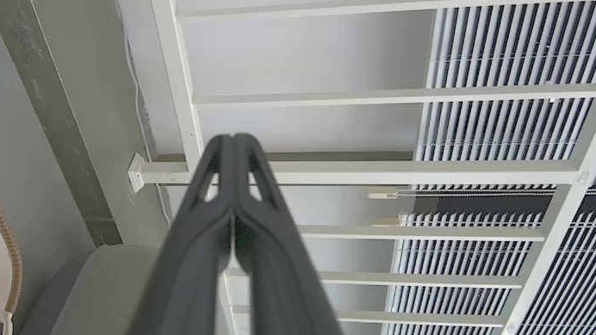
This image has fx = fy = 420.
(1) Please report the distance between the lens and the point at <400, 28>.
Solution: 40 inches.
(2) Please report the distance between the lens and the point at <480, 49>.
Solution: 34 inches.
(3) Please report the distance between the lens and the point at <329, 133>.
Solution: 46 inches.
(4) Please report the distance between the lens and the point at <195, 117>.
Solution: 35 inches.
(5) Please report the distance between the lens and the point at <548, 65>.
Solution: 35 inches.
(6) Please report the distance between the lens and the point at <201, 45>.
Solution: 40 inches.
